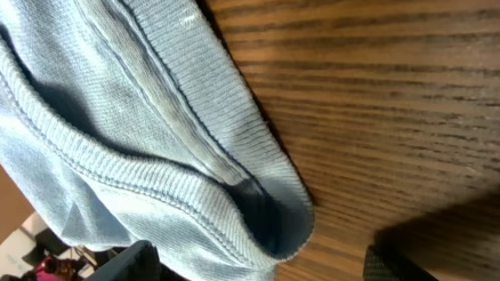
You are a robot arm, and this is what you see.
In the eye-in-hand camera, the up/down gap between the gripper's aim and the grey garment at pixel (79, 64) is 4.8 centimeters up.
Lining my fingers up with the grey garment takes a sideways move of 4.2 centimeters to the left.
Measured from the camera, the grey garment is 8.7 centimeters away.
